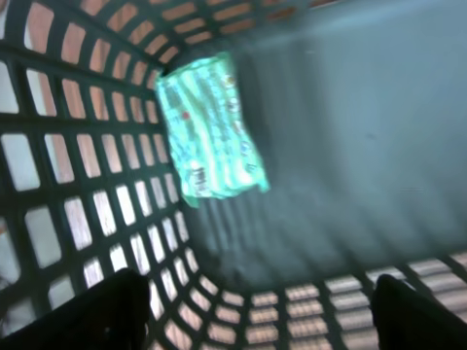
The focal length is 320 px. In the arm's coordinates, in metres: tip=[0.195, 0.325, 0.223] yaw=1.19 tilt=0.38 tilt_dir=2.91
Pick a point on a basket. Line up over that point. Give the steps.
Basket: at (68, 212)
Where the gripper would land: (268, 195)
Gap right in the picture ≈ -0.101 m
Gap up in the picture ≈ 0.008 m, ignoring height (the point only appears below the landing spot because of the viewpoint)
Picture right, in the arm's axes = (cos(yaw), sin(yaw)) = (cos(1.19), sin(1.19)) = (0.372, 0.928)
Picture up, in the arm's axes = (-sin(yaw), cos(yaw)) = (-0.928, 0.372)
Move = gap right × picture right + gap up × picture up = -0.101 × (0.372, 0.928) + 0.008 × (-0.928, 0.372) = (-0.045, -0.091) m
Target = tip + move = (0.195, 0.325) + (-0.045, -0.091) = (0.150, 0.234) m
Length of the move = √((-0.045)² + (-0.091)²) = 0.102 m
Lined up before moving (within 0.02 m)? 0.102 ≥ 0.02, so no
